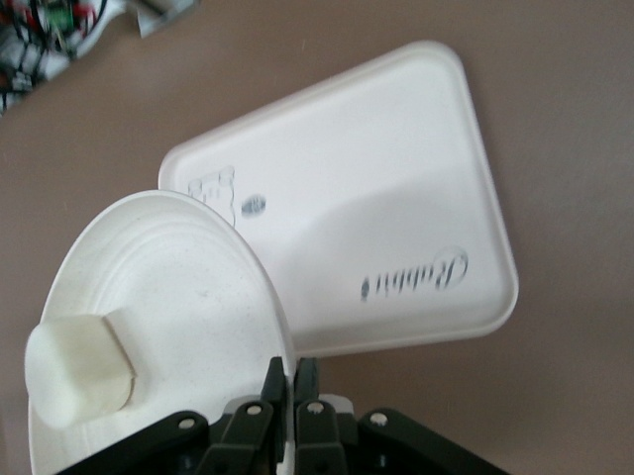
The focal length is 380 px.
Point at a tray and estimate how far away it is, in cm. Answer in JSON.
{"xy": [396, 198], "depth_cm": 29.8}
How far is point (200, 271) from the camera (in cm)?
20.8
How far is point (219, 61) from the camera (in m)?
0.376
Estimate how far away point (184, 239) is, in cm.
21.3
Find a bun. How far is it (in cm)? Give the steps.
Position in the image: (79, 368)
Opposite edges: (61, 318), (91, 419)
Size in pixels = sqrt((91 - 61)^2 + (419 - 318)^2) = 105 px
True size: about 6.2 cm
Depth = focal length * true size / size in pixels = 380 * 6.2 / 105 = 22.4 cm
